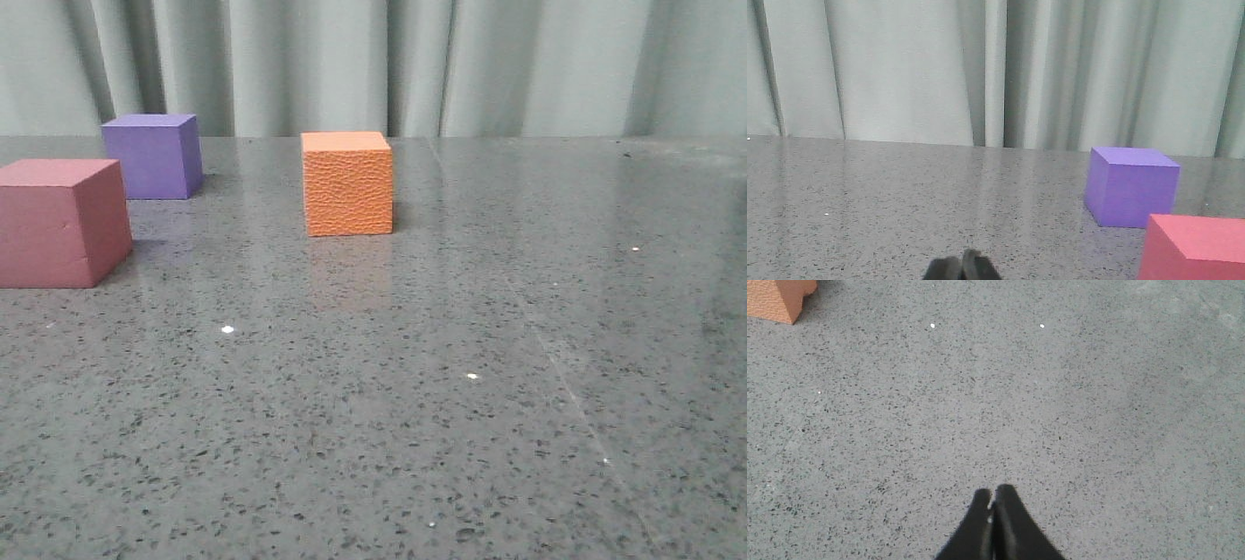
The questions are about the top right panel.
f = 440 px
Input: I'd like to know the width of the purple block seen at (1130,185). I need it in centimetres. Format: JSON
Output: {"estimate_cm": 8.0}
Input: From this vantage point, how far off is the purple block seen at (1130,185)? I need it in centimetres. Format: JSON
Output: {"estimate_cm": 38.4}
